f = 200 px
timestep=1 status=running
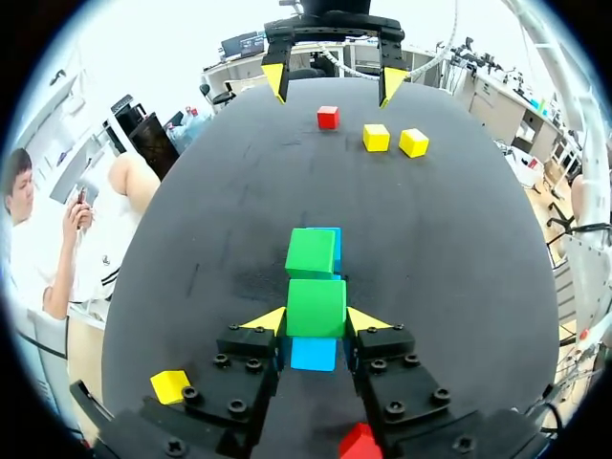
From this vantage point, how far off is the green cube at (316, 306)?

Maybe 9.9 centimetres.

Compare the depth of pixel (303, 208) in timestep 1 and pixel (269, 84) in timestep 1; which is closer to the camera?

Pixel (303, 208) in timestep 1 is nearer.

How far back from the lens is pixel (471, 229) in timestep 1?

It's 18.7 centimetres away.

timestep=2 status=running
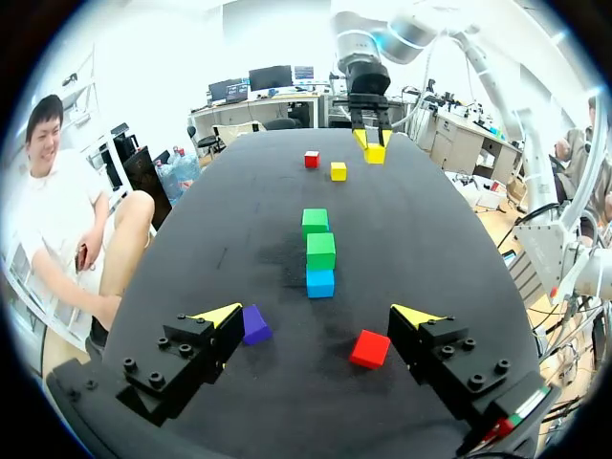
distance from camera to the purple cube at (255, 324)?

Somewhere near 18.4 centimetres.

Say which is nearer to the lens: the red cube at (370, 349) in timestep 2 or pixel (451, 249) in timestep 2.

The red cube at (370, 349) in timestep 2 is in front.

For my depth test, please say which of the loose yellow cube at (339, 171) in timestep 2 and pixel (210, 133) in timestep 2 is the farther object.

I'd go with pixel (210, 133) in timestep 2.

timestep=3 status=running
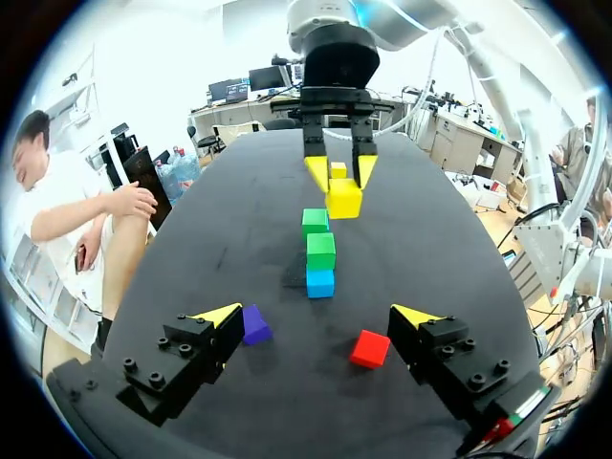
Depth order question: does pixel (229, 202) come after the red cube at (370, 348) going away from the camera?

yes

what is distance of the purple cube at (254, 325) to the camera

It's 18.3 centimetres away.

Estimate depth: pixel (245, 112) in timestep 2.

The camera is 252.9 centimetres from pixel (245, 112) in timestep 2.

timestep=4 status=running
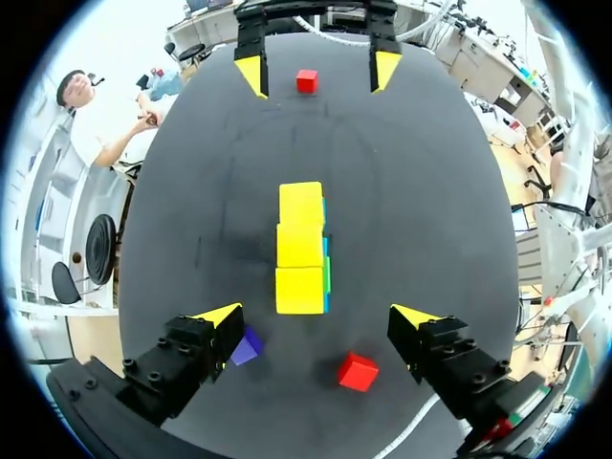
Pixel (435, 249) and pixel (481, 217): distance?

Looks like 11.1 centimetres.

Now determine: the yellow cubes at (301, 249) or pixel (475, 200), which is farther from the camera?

Pixel (475, 200), by depth.

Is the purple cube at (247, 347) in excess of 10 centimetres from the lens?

yes

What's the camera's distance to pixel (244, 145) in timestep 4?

Maybe 26.0 centimetres.

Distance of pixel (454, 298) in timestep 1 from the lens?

Maybe 15.3 centimetres.

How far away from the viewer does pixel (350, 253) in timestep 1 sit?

Roughly 19.1 centimetres from the viewpoint.

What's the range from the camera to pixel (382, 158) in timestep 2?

Looks like 33.3 centimetres.

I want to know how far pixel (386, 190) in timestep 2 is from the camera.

It's about 39.7 centimetres away.

